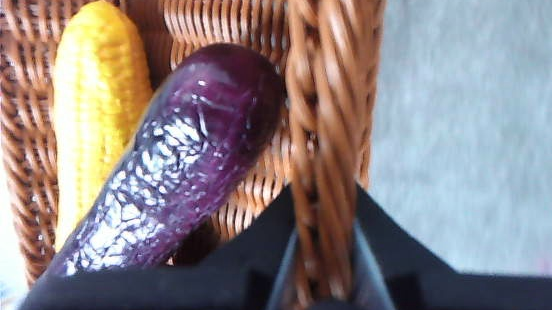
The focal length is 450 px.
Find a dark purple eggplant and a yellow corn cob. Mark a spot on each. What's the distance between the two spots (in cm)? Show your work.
Dark purple eggplant: pixel (180, 158), depth ≈ 13.2 cm
Yellow corn cob: pixel (95, 99), depth ≈ 18.3 cm
Offset in the image plane ≈ 5.3 cm
Depth offset = 18.3 - 13.2 = 5.1 cm
Distance = sqrt(offset in the image plane^2 + depth offset^2) = sqrt(5.3^2 + 5.1^2) = 7.4 cm
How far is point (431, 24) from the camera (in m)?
0.221
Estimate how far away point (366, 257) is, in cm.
8.5
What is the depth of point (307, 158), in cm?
9.7
